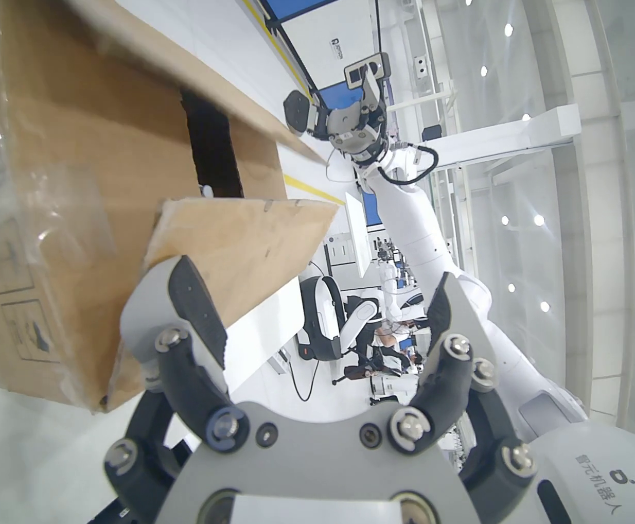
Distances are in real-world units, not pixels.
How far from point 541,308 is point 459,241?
230.7 centimetres

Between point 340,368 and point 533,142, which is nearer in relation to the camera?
point 340,368

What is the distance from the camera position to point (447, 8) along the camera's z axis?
479.2 centimetres

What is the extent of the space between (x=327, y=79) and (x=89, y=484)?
4165 millimetres

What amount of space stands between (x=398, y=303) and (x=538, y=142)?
14.053ft

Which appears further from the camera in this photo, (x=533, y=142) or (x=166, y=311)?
(x=533, y=142)

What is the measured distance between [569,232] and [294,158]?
17.038ft

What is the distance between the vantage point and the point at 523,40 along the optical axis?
3.89 meters

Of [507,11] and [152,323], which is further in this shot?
[507,11]

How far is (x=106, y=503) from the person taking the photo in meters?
0.23

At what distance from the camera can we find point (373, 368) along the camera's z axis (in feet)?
9.35

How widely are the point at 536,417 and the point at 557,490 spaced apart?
17.4cm

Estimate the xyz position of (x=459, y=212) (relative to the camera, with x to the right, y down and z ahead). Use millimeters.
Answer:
(3576, -1236, 6108)

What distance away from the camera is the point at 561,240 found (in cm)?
442.5

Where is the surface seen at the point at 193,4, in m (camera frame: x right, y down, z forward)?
(-0.748, -1.535, 1.352)

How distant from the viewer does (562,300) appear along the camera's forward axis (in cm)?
455.4

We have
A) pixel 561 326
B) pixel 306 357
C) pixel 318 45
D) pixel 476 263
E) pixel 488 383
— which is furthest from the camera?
pixel 476 263

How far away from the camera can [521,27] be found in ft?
12.55

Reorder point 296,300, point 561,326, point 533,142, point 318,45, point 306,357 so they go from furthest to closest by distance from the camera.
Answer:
point 561,326, point 533,142, point 318,45, point 306,357, point 296,300

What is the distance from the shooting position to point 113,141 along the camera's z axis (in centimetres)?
13.5

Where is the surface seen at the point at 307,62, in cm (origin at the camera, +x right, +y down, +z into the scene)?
(-12.5, -249.1, 297.3)

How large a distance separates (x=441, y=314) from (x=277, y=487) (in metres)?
0.08

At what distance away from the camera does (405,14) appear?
4812 mm
